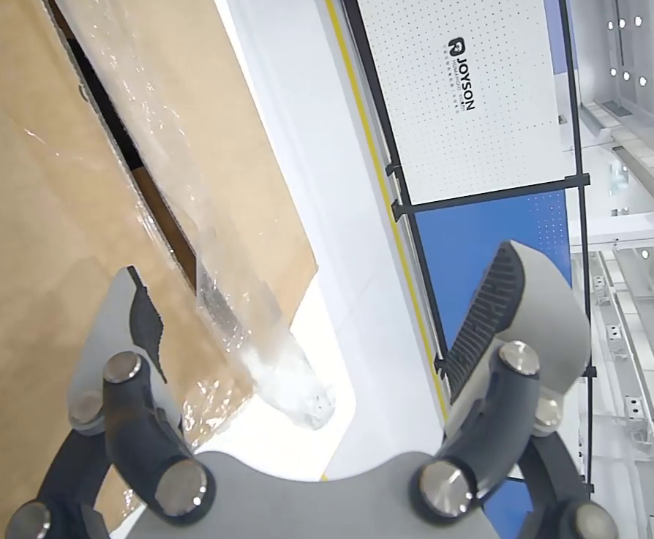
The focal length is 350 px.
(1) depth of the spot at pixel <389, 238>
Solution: 238 cm.
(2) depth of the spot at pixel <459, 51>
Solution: 189 cm.
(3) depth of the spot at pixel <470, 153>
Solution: 217 cm.
